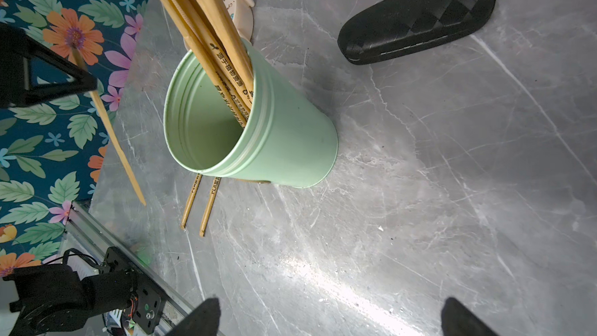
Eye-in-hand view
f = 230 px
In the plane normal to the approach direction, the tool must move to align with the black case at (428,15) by 11 cm right and 13 cm up.
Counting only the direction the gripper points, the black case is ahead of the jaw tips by 22 cm.
